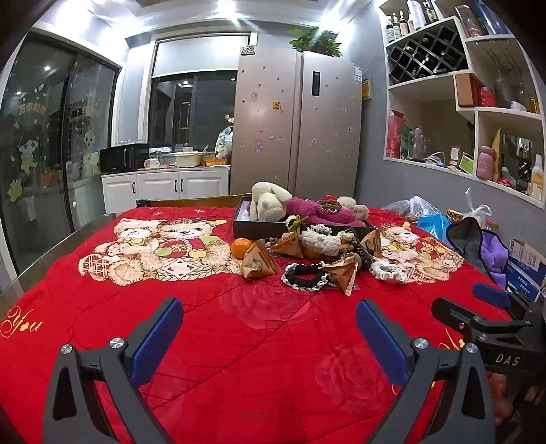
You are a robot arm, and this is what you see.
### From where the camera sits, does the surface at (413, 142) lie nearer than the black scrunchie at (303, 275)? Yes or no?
No

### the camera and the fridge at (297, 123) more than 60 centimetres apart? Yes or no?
Yes

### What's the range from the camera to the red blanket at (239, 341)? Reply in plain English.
The depth is 19.3 centimetres.

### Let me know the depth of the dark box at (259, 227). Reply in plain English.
Roughly 41.8 centimetres from the viewpoint.

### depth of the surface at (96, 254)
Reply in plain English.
The depth is 30.3 centimetres.

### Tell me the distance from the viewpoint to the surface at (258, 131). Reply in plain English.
124.2 centimetres or so.

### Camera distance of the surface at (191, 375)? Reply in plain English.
Close to 14.8 centimetres.

